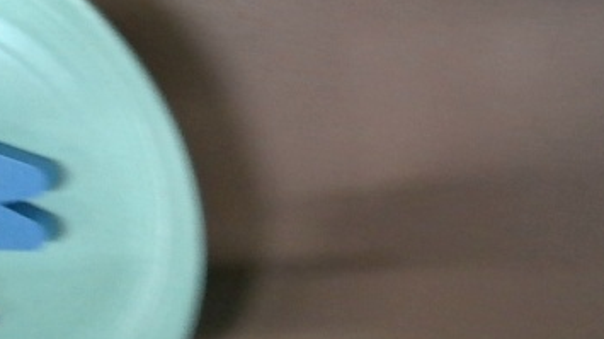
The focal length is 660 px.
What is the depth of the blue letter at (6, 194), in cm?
21.8
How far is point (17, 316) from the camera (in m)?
0.236
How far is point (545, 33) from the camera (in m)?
0.203
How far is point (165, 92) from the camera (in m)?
0.213
